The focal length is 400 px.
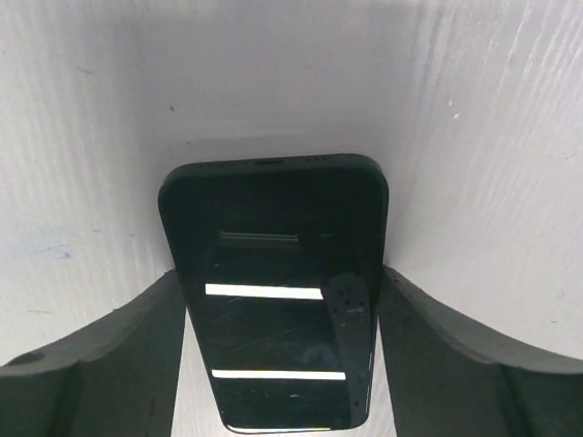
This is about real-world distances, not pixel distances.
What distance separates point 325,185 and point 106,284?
3.81 inches

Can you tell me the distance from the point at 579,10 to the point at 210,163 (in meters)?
0.104

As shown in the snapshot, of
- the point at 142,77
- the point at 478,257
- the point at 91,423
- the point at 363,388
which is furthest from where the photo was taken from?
the point at 363,388

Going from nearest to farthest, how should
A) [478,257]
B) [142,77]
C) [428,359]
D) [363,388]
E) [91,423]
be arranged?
1. [91,423]
2. [428,359]
3. [142,77]
4. [478,257]
5. [363,388]

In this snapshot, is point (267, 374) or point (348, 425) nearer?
point (267, 374)

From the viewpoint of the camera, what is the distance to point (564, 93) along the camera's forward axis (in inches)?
4.42

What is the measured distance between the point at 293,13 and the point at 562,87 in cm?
7.6

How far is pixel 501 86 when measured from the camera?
0.365 feet

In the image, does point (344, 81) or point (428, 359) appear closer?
point (428, 359)

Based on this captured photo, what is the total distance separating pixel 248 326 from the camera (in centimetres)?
14.8

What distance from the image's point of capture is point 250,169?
117mm

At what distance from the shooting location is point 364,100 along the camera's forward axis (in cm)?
11.4

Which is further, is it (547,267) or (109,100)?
(547,267)

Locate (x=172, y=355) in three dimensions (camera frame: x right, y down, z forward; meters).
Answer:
(-0.036, 0.041, 0.118)

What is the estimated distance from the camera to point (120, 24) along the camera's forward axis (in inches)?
4.04

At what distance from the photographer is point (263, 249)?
0.129m

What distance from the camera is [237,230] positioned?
0.412 ft

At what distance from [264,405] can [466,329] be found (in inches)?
4.56

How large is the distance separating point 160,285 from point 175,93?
2.29 inches

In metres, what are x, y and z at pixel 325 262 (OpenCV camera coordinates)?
(0.011, 0.015, 0.132)

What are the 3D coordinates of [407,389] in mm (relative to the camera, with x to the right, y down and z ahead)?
(30, 44, 102)

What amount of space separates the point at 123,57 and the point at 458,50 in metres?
0.088

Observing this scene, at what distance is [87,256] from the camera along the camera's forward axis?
0.148 meters
